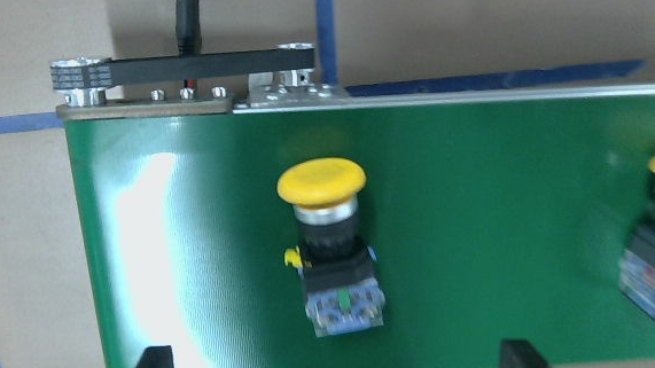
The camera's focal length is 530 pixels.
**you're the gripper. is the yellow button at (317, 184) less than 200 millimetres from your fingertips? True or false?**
True.

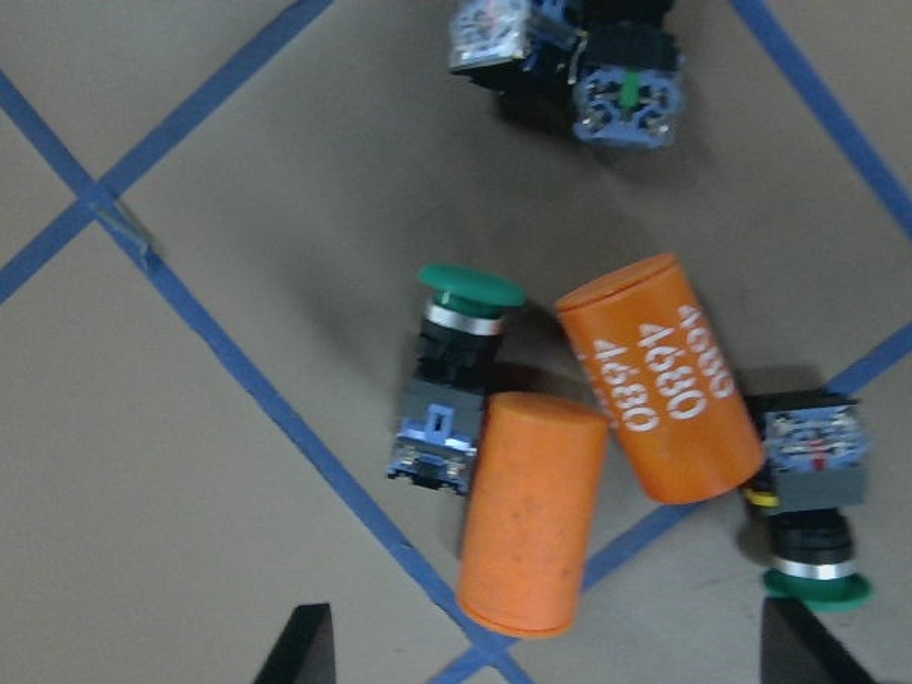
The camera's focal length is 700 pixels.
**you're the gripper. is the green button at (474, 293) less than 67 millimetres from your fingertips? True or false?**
False.

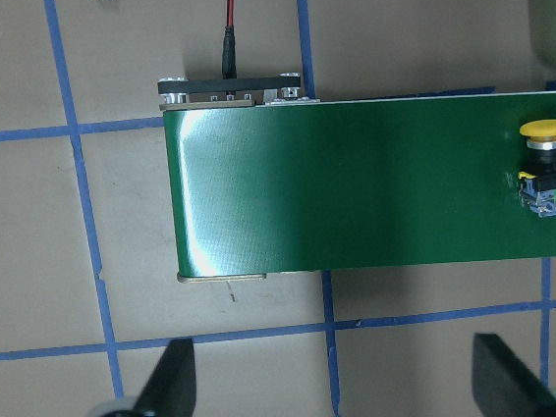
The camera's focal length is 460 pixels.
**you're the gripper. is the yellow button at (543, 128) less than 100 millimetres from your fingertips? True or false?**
False.

